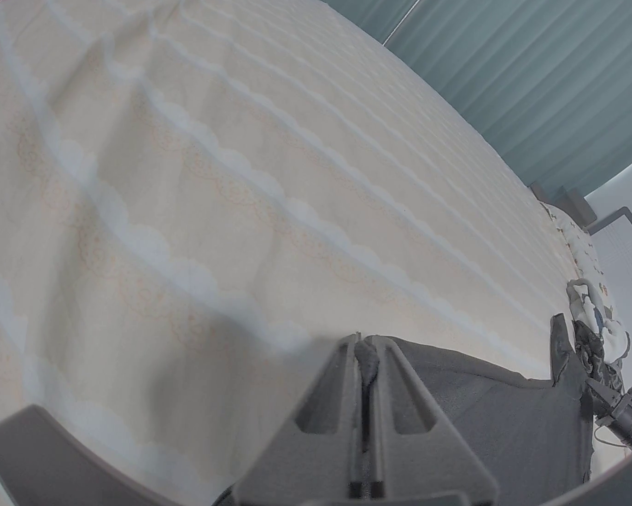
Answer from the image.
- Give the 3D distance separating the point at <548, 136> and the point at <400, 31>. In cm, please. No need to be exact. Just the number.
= 111
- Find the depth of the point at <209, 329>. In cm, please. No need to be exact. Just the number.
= 11
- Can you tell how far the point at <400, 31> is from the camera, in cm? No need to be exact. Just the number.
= 88
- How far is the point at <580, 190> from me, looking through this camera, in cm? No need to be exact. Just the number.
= 102
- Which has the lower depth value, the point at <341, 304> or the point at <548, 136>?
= point at <341, 304>
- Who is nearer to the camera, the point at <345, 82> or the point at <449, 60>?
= point at <345, 82>
